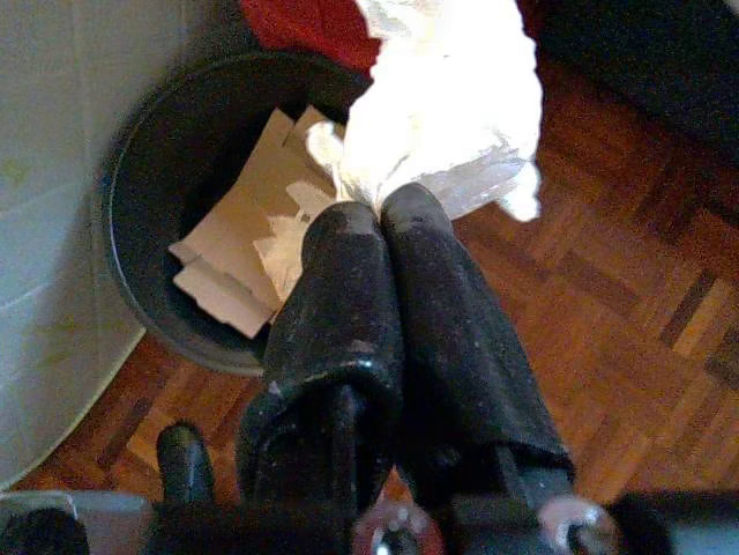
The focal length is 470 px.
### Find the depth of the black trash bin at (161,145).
Roughly 45.1 centimetres.

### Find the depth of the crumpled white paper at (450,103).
Roughly 11.0 centimetres.

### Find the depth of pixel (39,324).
Roughly 46.9 centimetres.

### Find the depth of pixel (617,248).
Roughly 66.8 centimetres.

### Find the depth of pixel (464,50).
Roughly 11.4 centimetres.

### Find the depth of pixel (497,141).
Roughly 11.2 centimetres.

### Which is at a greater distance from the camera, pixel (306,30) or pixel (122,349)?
The more distant is pixel (122,349).

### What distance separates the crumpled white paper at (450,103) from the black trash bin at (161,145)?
Around 41.4 centimetres, point to point.

